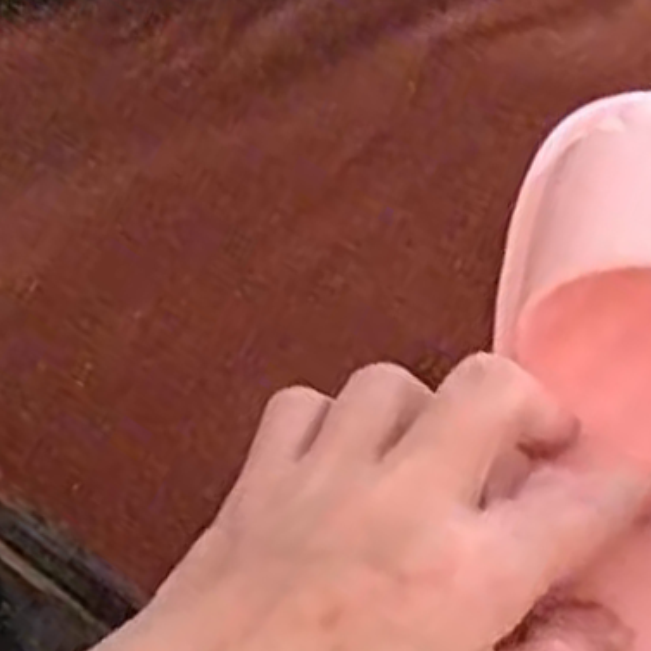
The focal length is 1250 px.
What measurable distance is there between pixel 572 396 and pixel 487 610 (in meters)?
0.09

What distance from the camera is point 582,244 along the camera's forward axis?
36.1cm

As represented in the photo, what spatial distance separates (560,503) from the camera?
28.1 cm

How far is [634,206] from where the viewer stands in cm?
37.1

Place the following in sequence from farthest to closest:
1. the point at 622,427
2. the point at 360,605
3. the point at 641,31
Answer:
the point at 641,31
the point at 622,427
the point at 360,605

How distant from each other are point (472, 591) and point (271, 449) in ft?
0.22

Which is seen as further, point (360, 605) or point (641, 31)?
point (641, 31)

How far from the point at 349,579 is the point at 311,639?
0.051 ft

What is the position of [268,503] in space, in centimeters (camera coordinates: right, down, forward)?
(-1.3, 4.1, 29.3)

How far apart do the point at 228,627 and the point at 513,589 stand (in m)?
0.06

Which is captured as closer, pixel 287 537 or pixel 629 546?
pixel 287 537

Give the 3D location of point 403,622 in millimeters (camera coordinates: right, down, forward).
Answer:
(15, 59, 258)

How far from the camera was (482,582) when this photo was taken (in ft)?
0.87

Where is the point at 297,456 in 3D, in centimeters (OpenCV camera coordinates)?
(-0.7, 3.1, 30.4)

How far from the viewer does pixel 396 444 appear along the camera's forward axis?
293mm

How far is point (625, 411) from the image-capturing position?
1.136 feet

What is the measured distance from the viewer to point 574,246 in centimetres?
36.1

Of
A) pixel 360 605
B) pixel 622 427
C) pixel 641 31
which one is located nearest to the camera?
pixel 360 605

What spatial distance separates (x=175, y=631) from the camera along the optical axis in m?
0.26

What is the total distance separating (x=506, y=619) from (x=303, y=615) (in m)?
0.04

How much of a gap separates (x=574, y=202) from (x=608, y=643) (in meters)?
0.14

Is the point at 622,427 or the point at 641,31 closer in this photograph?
the point at 622,427

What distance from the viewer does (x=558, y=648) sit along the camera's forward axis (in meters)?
0.28
